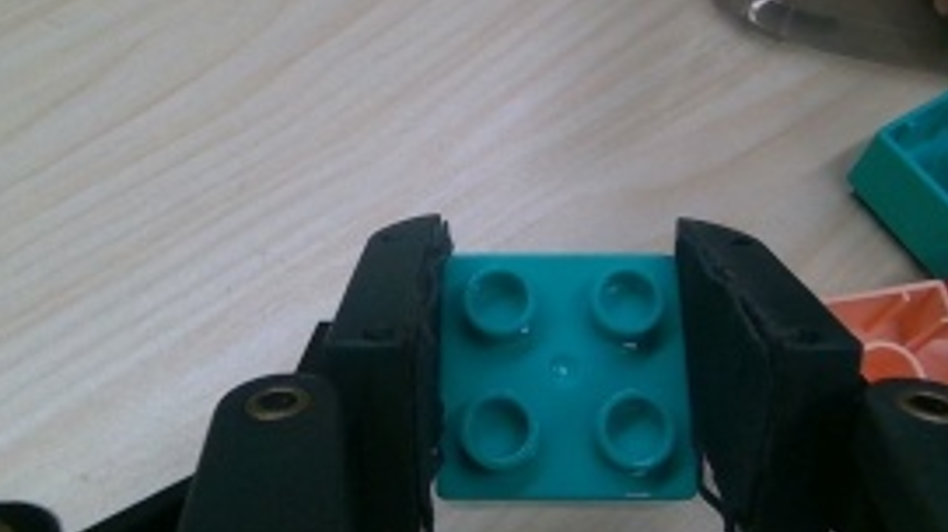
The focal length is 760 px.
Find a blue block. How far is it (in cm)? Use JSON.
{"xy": [561, 323], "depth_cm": 10.0}
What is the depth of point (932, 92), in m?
0.189
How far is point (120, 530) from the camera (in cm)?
6.6
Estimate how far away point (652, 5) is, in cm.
20.6
